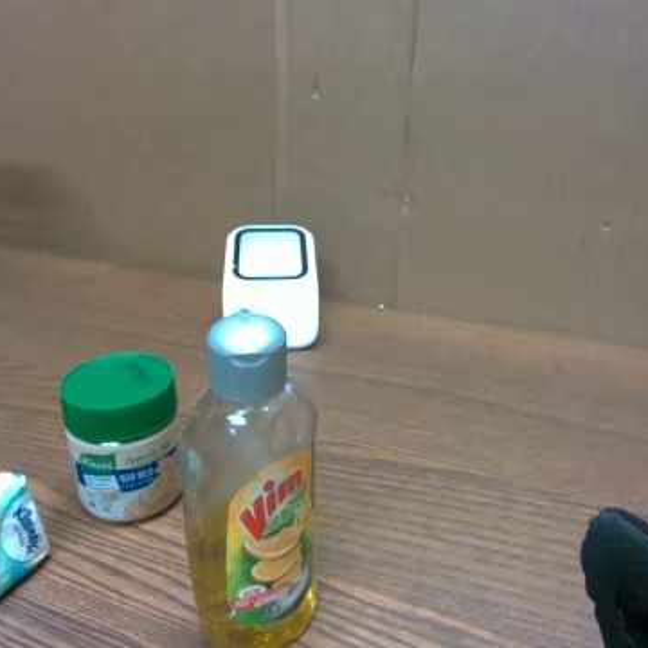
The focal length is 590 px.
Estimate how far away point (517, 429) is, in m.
0.444
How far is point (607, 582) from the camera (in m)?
0.088
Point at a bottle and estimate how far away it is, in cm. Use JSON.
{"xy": [249, 432], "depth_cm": 22.8}
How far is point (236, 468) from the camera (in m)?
0.230
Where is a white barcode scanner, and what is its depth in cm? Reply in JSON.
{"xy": [269, 260], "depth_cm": 57.3}
